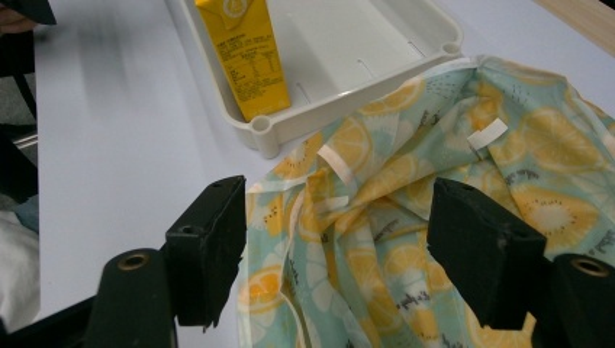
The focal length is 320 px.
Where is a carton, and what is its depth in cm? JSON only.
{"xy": [242, 58], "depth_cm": 22.3}
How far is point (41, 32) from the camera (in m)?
0.369
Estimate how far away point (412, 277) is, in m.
0.203
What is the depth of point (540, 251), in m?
0.066
